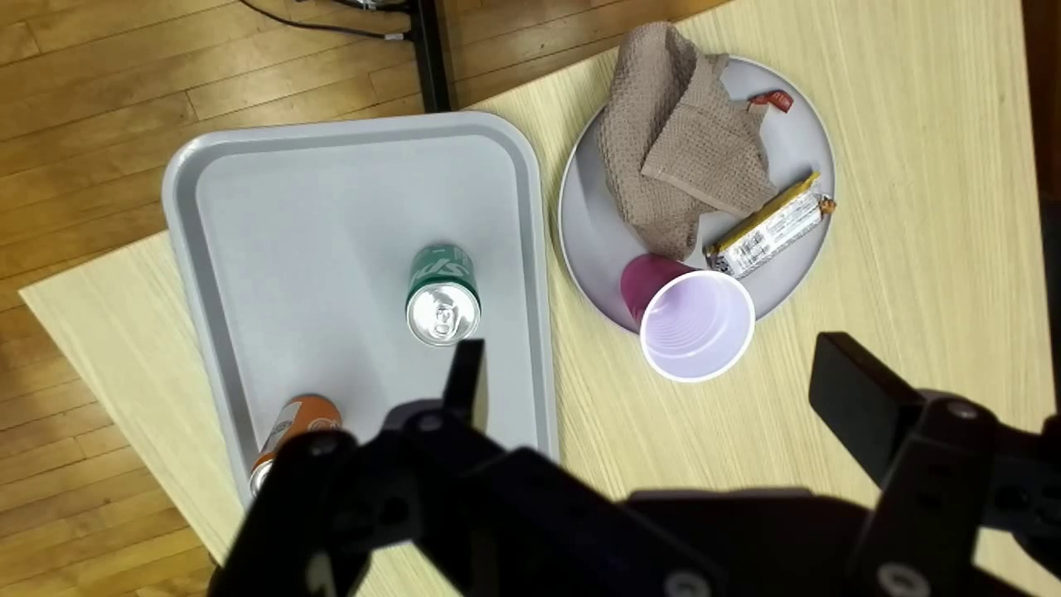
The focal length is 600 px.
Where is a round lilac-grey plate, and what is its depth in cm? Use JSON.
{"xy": [796, 154], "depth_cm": 55.7}
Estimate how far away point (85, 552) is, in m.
1.369
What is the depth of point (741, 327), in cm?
48.3
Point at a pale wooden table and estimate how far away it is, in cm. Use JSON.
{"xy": [937, 206], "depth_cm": 60.5}
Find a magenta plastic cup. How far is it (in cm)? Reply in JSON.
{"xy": [689, 320], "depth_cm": 54.0}
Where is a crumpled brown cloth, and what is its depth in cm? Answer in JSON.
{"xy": [691, 141], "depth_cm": 47.3}
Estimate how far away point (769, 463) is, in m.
0.673
